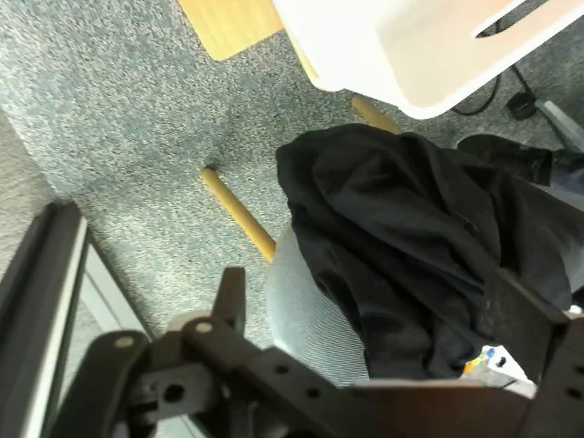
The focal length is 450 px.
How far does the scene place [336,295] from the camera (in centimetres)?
41.5

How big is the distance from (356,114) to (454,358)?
2.858 feet

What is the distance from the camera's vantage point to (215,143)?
1062 mm

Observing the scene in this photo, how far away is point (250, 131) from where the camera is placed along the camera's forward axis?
3.542 feet

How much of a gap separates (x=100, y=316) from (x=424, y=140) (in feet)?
3.134

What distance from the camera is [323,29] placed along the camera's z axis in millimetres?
297

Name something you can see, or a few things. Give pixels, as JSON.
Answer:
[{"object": "grey chair", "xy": [311, 310]}]

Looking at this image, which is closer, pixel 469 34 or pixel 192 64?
pixel 469 34

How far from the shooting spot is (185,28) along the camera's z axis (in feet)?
3.094

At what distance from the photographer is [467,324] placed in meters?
0.350

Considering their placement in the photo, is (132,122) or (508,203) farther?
(132,122)

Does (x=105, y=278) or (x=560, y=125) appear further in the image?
(x=560, y=125)

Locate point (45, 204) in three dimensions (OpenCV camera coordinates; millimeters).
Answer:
(-552, -32, 990)

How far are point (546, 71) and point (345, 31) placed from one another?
126.8cm

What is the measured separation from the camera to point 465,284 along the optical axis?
1.152ft

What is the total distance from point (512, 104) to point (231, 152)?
2.614 feet

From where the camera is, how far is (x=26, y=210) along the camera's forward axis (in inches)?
38.67

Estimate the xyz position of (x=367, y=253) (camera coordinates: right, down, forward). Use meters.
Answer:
(0.067, 0.031, 0.400)
